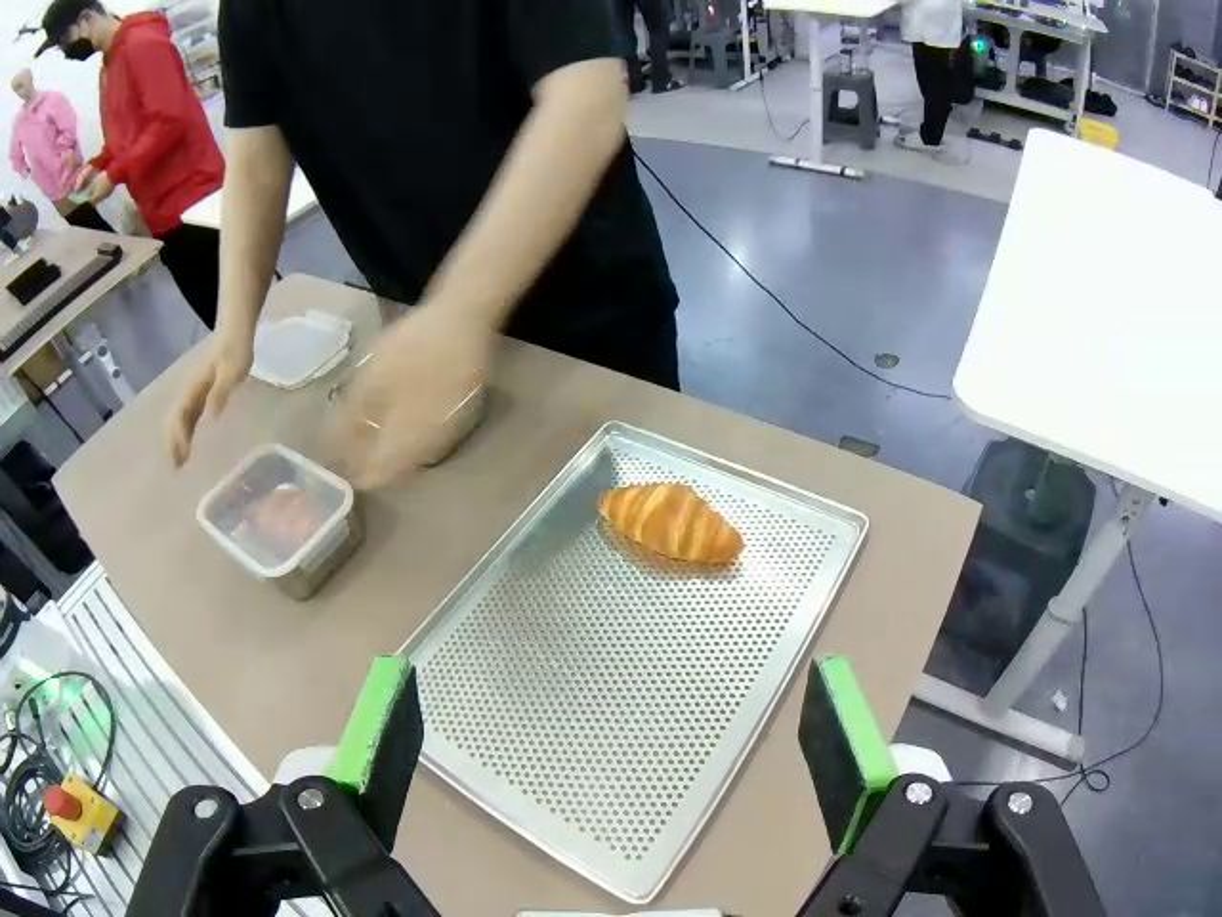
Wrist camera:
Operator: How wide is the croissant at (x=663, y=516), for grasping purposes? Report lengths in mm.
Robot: About 65 mm.
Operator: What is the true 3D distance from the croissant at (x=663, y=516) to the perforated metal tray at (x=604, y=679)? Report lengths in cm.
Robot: It's about 15.3 cm.
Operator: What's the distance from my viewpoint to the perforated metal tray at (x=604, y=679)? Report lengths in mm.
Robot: Maybe 568 mm.
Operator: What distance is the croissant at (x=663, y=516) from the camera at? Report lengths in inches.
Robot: Somewhere near 24.4 in.
